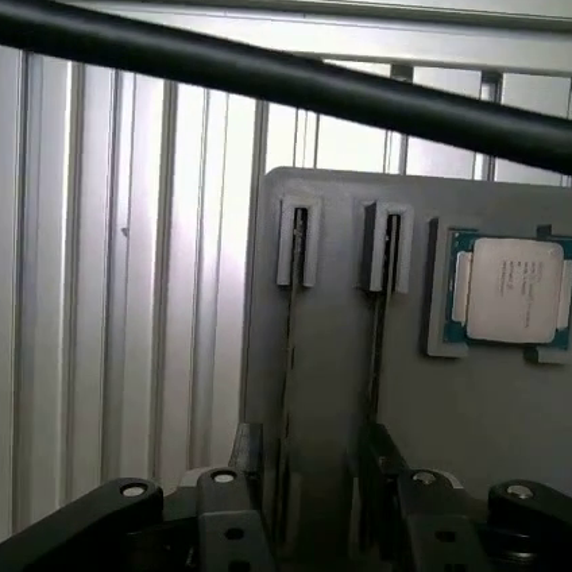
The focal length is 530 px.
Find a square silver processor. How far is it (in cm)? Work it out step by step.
Location: (509, 285)
Opposite edges: (455, 285), (568, 295)
Size in pixels = √((568 − 455)² + (295 − 285)²) = 113 px
Real size ≈ 4.8 cm
Depth = focal length × real size / size in pixels = 530 × 4.8 / 113 = 22.5 cm
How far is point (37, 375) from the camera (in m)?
0.238
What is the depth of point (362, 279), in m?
0.224
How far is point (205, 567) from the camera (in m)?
0.076
